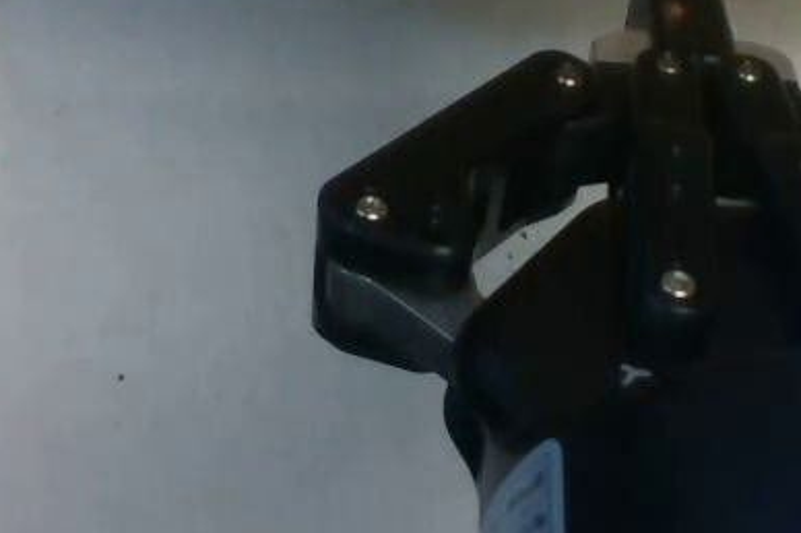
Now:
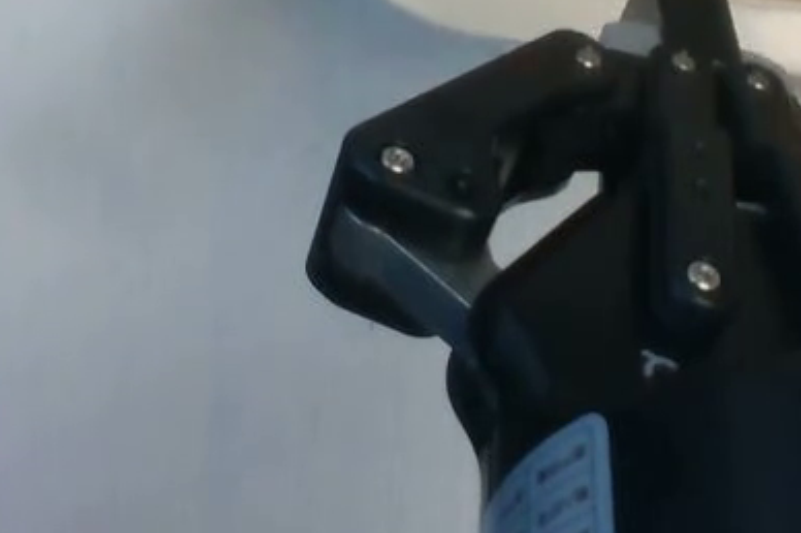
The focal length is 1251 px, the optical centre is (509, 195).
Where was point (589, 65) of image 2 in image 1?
moved
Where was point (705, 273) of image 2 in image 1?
moved
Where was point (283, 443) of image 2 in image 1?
[26, 531]
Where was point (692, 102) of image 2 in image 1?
moved
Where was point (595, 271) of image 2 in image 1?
moved
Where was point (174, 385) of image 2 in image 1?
out of view
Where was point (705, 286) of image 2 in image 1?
moved
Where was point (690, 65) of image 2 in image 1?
moved
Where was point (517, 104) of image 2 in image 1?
moved
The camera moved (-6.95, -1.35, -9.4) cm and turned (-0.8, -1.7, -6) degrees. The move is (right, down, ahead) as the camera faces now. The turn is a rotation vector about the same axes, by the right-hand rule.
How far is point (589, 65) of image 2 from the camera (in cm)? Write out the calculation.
Match in image 1: it moved, so can't triangulate
Depth by eye: about 18.5 cm
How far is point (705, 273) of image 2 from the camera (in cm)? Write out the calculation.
Match in image 1: it moved, so can't triangulate
Depth by eye: about 13.9 cm
